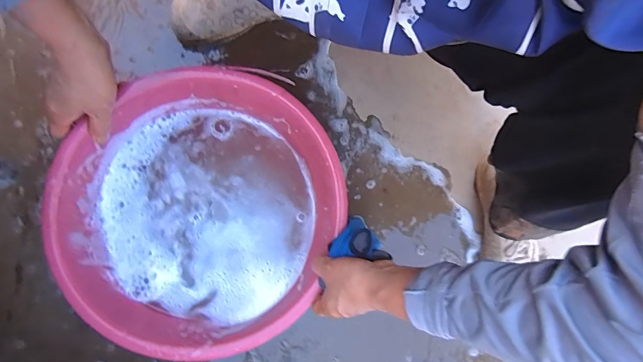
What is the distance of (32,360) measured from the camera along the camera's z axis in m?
0.517

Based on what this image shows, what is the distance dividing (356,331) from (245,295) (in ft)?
0.693

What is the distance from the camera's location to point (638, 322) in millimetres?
196

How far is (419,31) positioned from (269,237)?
1.136ft

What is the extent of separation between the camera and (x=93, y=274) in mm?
456

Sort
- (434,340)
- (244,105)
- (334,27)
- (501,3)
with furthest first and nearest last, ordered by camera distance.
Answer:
(434,340) > (244,105) > (334,27) > (501,3)

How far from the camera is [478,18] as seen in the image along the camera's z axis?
19.1 centimetres

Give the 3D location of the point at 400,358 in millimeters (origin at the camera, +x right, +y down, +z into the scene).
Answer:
(127, 286, 589)

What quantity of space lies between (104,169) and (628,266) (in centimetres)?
54.2

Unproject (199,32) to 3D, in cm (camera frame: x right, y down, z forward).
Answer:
(-18.8, -22.7, 56.4)

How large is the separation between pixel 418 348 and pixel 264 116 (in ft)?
1.447

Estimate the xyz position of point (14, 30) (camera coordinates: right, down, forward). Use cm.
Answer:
(-46.0, -22.5, 55.6)

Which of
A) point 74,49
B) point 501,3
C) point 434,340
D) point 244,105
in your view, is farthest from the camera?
point 434,340

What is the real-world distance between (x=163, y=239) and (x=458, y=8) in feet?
1.437

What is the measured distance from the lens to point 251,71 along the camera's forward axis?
1.547 ft

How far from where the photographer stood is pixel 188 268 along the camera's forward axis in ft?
1.584

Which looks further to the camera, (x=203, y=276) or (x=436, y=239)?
(x=436, y=239)

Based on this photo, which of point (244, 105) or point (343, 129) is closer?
point (244, 105)

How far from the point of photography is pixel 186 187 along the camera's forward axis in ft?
1.647

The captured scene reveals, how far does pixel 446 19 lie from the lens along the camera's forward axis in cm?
20.9

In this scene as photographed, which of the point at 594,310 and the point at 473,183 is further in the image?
the point at 473,183

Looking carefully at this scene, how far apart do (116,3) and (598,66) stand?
64.7cm

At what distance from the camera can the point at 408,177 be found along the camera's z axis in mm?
623
